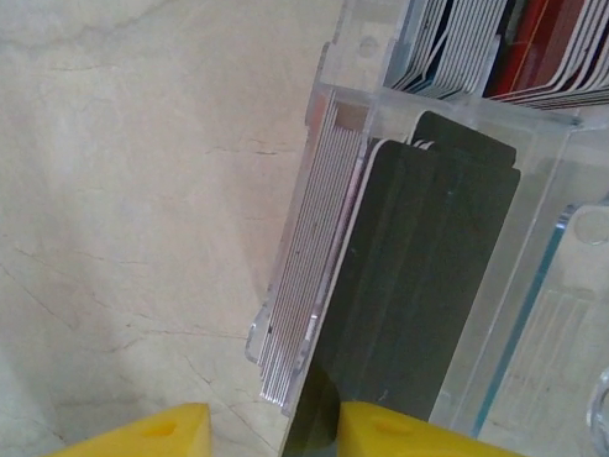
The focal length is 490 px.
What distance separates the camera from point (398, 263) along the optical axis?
0.292 feet

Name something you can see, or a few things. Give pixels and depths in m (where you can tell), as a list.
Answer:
- clear rack [570, 225]
- dark card [419, 271]: 0.095 m

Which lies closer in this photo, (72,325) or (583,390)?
(583,390)

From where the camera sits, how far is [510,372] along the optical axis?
177mm

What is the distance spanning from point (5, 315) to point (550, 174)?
27.5 cm

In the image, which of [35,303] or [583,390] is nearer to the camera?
[583,390]

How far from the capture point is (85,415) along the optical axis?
24.8 centimetres

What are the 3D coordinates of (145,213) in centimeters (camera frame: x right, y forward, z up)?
(-7.4, 22.0, 0.7)

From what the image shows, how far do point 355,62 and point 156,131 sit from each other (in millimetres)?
92

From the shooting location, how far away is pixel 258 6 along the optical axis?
0.628 ft

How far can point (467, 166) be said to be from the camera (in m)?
0.095

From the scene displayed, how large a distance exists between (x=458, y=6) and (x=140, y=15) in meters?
0.158

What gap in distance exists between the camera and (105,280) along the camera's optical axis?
23.3 centimetres

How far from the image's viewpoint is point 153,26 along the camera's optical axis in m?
0.207

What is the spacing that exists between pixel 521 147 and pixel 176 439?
14.4 centimetres

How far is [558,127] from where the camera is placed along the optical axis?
16.3 centimetres

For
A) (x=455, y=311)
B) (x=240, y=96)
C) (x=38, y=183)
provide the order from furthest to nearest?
(x=38, y=183)
(x=240, y=96)
(x=455, y=311)

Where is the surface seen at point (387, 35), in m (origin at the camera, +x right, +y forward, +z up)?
(0.029, 0.178, 0.069)
